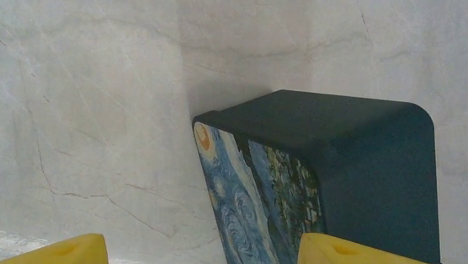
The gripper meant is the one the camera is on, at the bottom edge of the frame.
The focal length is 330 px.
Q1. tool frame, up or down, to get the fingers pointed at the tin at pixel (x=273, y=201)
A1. Down.

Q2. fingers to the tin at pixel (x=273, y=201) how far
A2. 7.9 cm.

